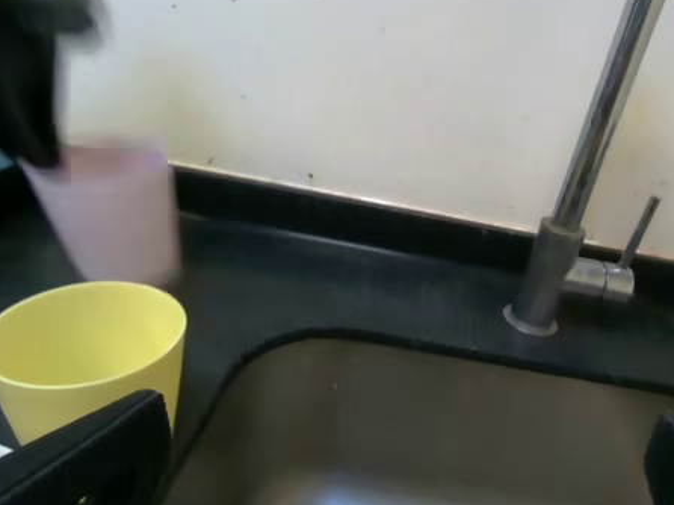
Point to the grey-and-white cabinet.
I don't see the grey-and-white cabinet anywhere in the frame.
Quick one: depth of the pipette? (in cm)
I can't answer that: there isn't a pipette in the photo.
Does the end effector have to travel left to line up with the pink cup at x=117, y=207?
Yes.
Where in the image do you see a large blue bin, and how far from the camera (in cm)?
I can't find the large blue bin in this picture.
